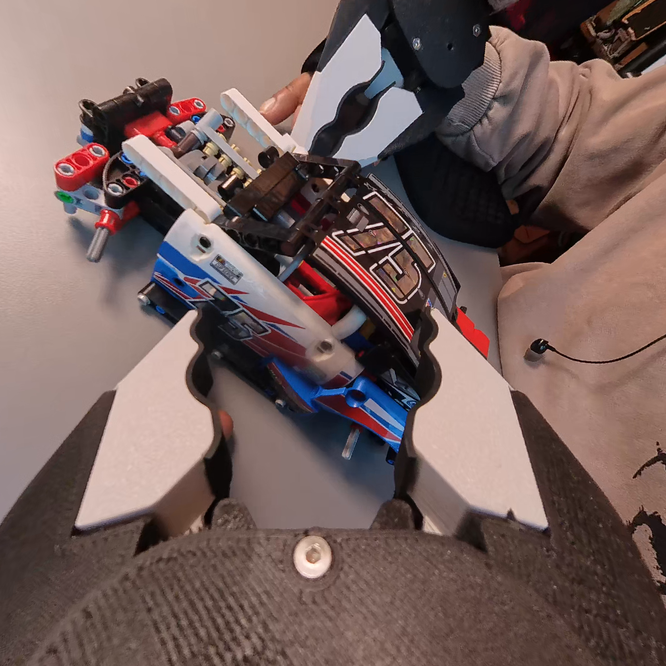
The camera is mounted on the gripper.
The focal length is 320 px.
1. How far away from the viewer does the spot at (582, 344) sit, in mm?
Depth: 290 millimeters.
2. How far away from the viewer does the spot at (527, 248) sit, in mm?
Depth: 519 millimeters.
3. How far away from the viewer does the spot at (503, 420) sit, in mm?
Depth: 81 millimeters.
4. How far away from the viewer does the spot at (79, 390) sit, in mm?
Depth: 118 millimeters.
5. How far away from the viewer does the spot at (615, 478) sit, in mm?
Depth: 255 millimeters.
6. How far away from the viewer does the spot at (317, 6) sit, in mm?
Depth: 332 millimeters.
